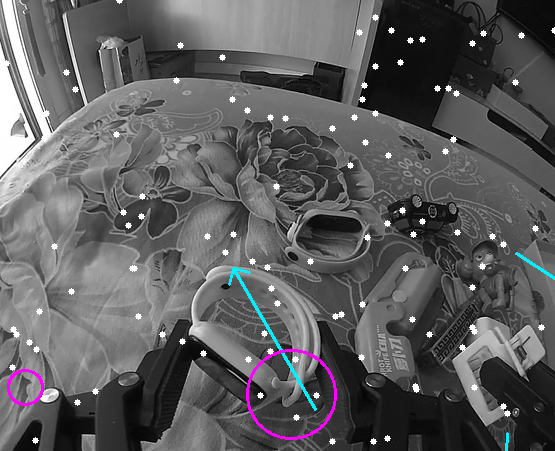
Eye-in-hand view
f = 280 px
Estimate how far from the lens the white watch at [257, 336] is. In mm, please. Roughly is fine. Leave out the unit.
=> 158
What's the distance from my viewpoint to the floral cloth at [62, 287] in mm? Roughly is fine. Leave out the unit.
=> 153
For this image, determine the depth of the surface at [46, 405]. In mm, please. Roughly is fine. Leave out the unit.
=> 44
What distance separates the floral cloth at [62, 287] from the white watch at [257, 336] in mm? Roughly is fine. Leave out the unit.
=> 145
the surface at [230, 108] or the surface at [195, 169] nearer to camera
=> surface at [195, 169]
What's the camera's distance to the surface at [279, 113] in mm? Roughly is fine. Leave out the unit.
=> 333
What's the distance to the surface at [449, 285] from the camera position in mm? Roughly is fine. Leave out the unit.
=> 205
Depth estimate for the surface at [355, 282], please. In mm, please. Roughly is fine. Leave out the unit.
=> 193
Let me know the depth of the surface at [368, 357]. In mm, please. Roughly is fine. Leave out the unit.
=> 133
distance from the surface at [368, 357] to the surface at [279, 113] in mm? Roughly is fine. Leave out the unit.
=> 294
